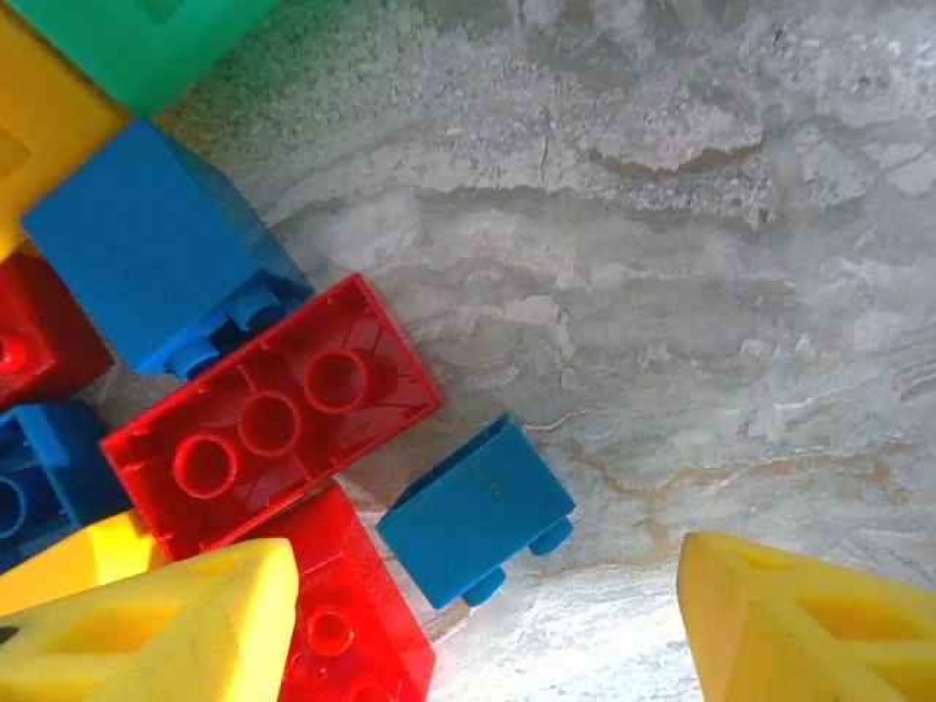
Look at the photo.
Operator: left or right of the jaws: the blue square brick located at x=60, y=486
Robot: That's left.
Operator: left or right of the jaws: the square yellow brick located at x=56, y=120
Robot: That's left.
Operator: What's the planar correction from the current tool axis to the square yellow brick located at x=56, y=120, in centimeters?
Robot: Go 8 cm left and 7 cm up.
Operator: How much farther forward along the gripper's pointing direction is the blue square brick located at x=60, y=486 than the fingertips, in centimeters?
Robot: 2 cm.
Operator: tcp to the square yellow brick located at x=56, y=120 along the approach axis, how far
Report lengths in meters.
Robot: 0.04 m from the fingertips.
